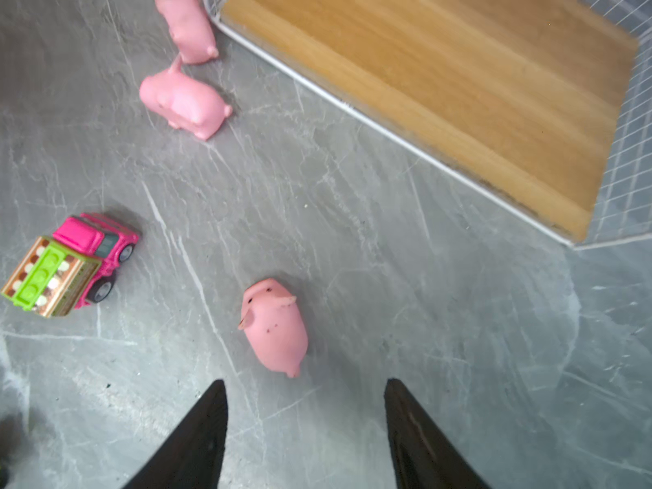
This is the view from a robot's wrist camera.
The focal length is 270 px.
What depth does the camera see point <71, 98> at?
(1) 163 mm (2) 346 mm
1
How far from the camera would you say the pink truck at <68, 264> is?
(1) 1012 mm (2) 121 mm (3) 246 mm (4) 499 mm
2
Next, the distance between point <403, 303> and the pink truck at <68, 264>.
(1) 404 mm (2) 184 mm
2
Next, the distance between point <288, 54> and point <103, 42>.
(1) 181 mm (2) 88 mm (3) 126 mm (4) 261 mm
3
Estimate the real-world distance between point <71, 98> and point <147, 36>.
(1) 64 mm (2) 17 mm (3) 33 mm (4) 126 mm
1
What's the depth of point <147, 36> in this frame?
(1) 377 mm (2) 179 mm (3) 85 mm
2
